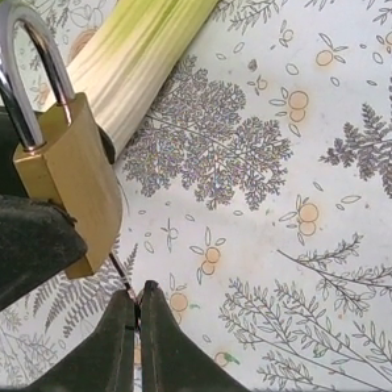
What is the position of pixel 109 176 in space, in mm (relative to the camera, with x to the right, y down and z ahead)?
(-22, -5, 133)

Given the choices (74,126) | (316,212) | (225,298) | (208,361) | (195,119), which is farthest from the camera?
(195,119)

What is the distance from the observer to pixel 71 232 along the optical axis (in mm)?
103

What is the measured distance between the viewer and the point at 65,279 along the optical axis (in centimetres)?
36.6

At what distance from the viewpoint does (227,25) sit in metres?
0.314

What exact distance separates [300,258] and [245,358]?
0.204 feet

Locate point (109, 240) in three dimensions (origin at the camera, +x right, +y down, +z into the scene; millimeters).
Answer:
(-21, 11, 124)

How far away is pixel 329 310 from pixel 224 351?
0.065m

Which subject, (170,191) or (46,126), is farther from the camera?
(170,191)

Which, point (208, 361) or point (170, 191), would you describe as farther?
point (170, 191)

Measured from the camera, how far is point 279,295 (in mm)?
271

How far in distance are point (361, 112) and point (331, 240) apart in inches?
2.48

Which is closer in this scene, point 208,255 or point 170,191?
point 208,255

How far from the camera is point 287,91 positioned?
11.23 inches

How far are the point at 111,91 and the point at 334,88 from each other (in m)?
0.130

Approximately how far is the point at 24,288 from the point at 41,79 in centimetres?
33.7

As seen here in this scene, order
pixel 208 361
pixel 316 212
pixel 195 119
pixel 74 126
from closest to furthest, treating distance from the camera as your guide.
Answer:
pixel 208 361 < pixel 74 126 < pixel 316 212 < pixel 195 119

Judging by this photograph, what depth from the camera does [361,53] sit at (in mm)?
265

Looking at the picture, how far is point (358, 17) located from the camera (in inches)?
10.56

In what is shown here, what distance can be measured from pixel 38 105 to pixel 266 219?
0.735 feet

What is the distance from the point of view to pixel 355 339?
0.806 feet

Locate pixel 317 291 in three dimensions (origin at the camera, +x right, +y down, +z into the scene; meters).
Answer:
(0.060, 0.048, 0.260)

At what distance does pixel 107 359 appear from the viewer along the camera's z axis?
8.9cm
